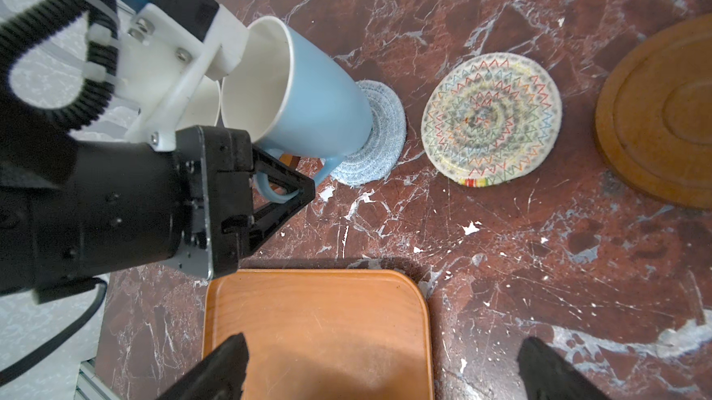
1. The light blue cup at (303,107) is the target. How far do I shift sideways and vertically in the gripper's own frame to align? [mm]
46 mm to the left / 53 mm up.
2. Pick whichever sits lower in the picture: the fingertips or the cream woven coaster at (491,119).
The fingertips.
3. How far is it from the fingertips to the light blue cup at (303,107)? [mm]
140 mm.
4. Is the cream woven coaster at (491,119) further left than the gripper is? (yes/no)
No.
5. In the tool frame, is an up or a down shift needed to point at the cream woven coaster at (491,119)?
Up.
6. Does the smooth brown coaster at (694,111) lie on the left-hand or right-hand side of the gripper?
Right.
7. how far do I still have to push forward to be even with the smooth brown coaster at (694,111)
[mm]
103 mm.
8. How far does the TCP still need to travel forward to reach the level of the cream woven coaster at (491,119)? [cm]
16.0 cm.
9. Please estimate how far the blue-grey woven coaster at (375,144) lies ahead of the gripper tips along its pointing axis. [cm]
20.3 cm.
